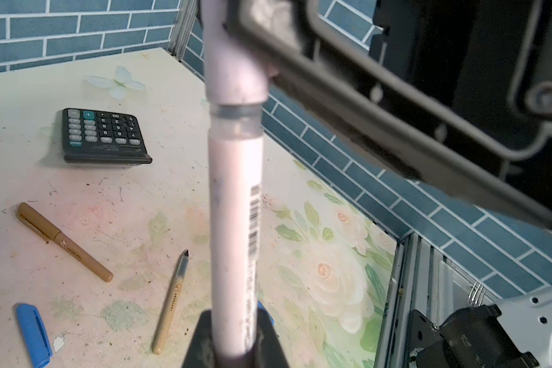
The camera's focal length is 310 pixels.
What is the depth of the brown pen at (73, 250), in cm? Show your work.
Physical size ≈ 13.8 cm
Edge pixels: (18, 207), (110, 280)
Size in the image = √((110 - 18)² + (280 - 207)²) = 117 px
Depth = focal length × physical size / size in the image = 310 × 13.8 / 117 = 36.6 cm
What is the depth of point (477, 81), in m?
0.074
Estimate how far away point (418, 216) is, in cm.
69.1
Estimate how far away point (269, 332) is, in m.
0.082
